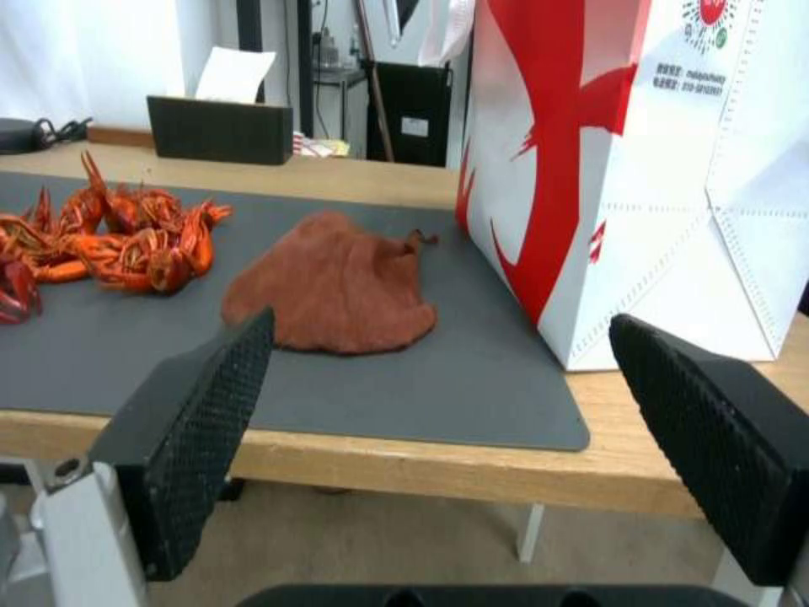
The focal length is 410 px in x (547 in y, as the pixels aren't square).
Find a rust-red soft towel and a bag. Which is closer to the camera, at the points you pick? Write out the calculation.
Rust-red soft towel: pixel (338, 283), depth ≈ 31.5 cm
Bag: pixel (636, 163), depth ≈ 25.6 cm
Compare the depths: 25.6 < 31.5
Closer: bag
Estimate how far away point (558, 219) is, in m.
0.305
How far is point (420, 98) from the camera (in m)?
2.729
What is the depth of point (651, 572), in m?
1.074
